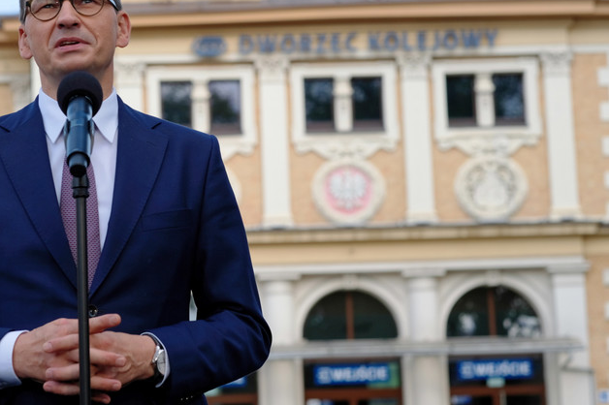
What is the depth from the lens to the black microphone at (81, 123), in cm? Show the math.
Edges: (80, 70), (80, 176)
Physical span across the line of sight ≈ 23.3 cm
Apparent span = 176 − 70 = 106 px
Focal length ≈ 1150 px
Depth = focal length × physical span ÷ apparent span = 1150 × 23.3 ÷ 106 = 252.8 cm
